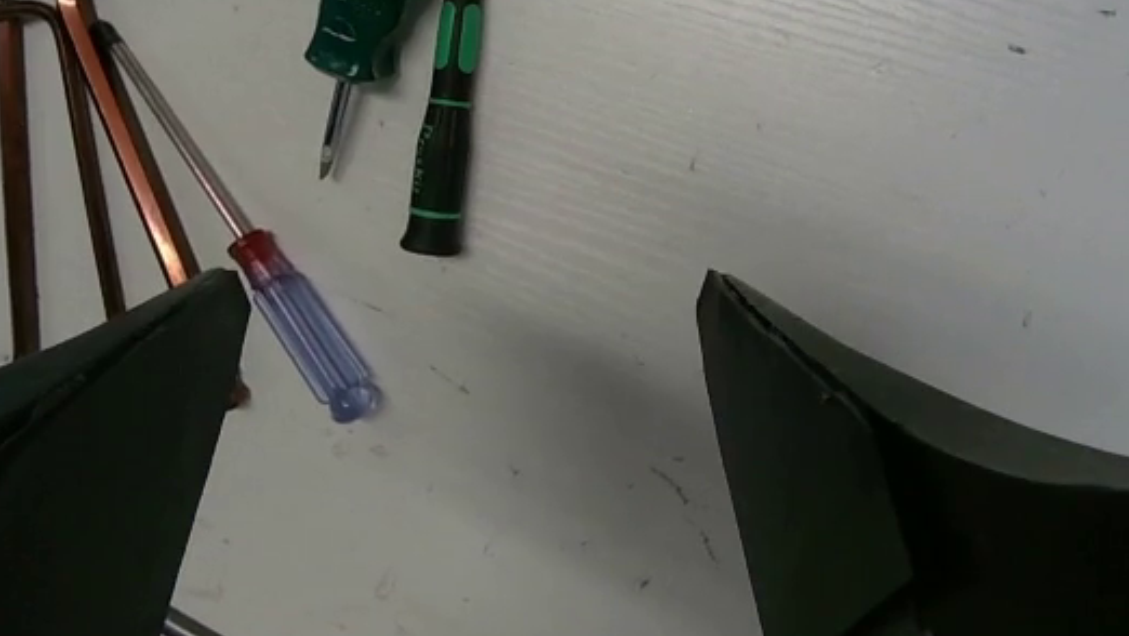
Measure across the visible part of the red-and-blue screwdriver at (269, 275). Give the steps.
Real span: about 16.1 cm
Edge pixels: (114, 50), (366, 416)
Apparent span = sqrt((366 - 114)^2 + (416 - 50)^2) = 444 px
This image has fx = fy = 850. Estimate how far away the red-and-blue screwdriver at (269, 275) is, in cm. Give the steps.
Depth = focal length * real span / apparent span = 850 * 16.1 / 444 = 30.8 cm
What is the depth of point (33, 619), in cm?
8.4
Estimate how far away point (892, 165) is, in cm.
23.6
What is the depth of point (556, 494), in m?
0.28
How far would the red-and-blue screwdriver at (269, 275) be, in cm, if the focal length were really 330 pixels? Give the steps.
Depth = focal length * real span / apparent span = 330 * 16.1 / 444 = 12.0 cm
